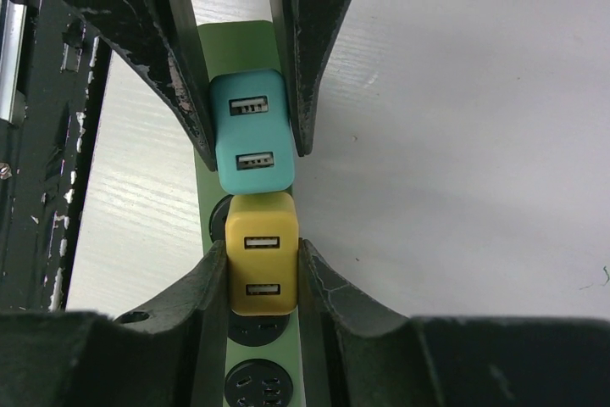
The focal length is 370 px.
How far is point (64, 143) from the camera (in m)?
0.226
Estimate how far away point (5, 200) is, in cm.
23.4
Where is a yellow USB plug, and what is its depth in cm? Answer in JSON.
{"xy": [263, 225], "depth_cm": 12.8}
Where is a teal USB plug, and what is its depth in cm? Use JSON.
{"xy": [247, 95], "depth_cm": 11.7}
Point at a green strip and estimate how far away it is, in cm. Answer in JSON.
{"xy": [238, 42], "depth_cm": 15.2}
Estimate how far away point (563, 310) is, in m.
0.208
